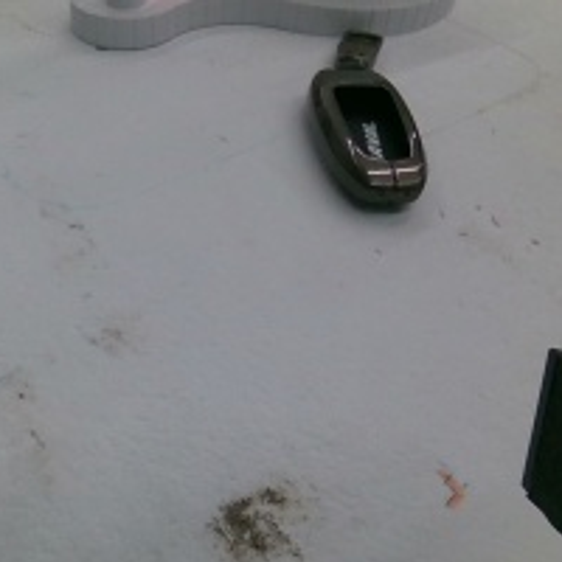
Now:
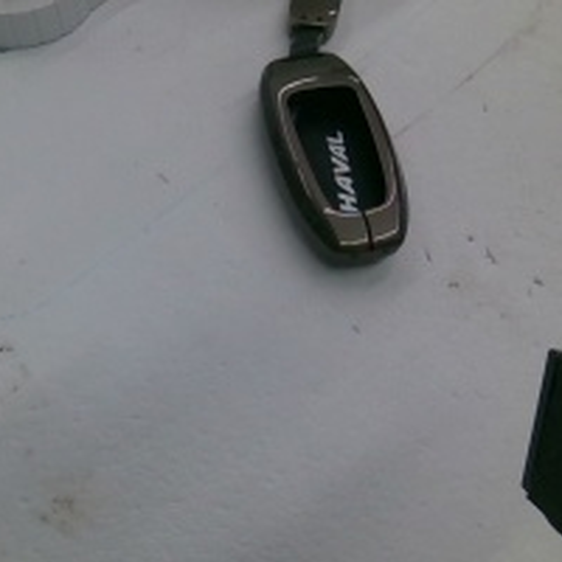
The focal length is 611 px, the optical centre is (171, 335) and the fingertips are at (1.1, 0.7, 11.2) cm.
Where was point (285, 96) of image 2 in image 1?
[331, 88]
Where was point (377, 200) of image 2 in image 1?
[402, 155]
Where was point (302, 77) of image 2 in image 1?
[345, 80]
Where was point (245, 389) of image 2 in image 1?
[280, 278]
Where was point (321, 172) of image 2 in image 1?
[357, 137]
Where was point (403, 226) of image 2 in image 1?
[423, 179]
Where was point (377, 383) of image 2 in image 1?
[395, 288]
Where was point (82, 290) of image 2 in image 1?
[147, 198]
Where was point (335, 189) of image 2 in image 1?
[367, 150]
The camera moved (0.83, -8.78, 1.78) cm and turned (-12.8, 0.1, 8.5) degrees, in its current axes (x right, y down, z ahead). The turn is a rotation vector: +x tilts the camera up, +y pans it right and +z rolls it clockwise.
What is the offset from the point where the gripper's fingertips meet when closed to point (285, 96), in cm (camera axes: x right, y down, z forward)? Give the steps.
In image 1: (331, 88)
Lens distortion: small
Corrected for the turn = (331, 88) rotated by (12.8, -0.1, -8.5) degrees = (297, -114)
Shift in y = -114 - 96 = -210 px
Pixels from centre = -114 - 335 = -449 px
Depth = (focal length × move down - pixels from centre × move ahead) / shift = (611 × (-8.78) - (-449) × 1.78) / (-210) = (-5364.58 - (-799.22)) / (-210) = -4565.36 / (-210) = 21.7 cm
Right of the camera = (x - centre x) × depth / focal length = (285 - 171) × 21.7 / 611 = 4.0 cm
Down from the camera = (y - centre y) × depth / focal length = (96 - 335) × 21.7 / 611 = -8.5 cm
Offset = (right, down, depth) - fingertips = (4.0, -8.5, 21.7) - (1.1, 0.7, 11.2) = (2.9, -9.2, 10.5) cm
Is that point where the fingertips would close? no
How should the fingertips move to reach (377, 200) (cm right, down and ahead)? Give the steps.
In image 1: (402, 155)
Lens distortion: small
Corrected for the turn = (402, 155) rotated by (12.8, -0.1, -8.5) degrees = (382, -43)
Shift in y = -43 - 200 = -243 px
Pixels from centre = -43 - 335 = -378 px
Depth = (focal length × move down - pixels from centre × move ahead) / shift = (611 × (-8.78) - (-378) × 1.78) / (-243) = (-5364.58 - (-672.84)) / (-243) = -4691.74 / (-243) = 19.3 cm
Right of the camera = (x - centre x) × depth / focal length = (377 - 171) × 19.3 / 611 = 6.5 cm
Down from the camera = (y - centre y) × depth / focal length = (200 - 335) × 19.3 / 611 = -4.3 cm
Offset = (right, down, depth) - fingertips = (6.5, -4.3, 19.3) - (1.1, 0.7, 11.2) = (5.4, -5.0, 8.1) cm
Is that point where the fingertips would close? no
